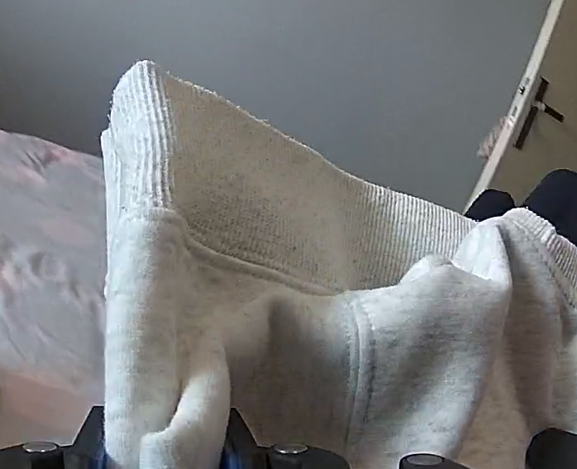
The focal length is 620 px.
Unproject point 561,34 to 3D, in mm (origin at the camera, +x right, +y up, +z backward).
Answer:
(933, 661, -1839)

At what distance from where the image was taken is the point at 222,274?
159mm

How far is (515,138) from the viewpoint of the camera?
77.56 inches

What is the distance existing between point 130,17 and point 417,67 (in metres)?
0.918

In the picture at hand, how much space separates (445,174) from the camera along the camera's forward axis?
81.62 inches

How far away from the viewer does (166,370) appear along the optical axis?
0.125 m

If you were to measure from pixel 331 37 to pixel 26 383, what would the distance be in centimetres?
162.8

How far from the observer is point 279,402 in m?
0.156

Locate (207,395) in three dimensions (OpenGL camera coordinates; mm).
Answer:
(-16, -33, -123)

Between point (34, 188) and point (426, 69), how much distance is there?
1491 mm

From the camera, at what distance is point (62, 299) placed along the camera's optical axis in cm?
57.0

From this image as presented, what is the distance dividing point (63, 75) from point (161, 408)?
1.765 m

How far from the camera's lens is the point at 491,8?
1.907m

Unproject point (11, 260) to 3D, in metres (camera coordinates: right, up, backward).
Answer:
(-0.286, -0.026, -0.595)

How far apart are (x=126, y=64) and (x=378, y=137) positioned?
82.6 centimetres

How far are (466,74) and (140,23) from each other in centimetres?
106.8

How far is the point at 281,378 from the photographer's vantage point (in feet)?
0.513

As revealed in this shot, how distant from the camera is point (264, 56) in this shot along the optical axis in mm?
1828
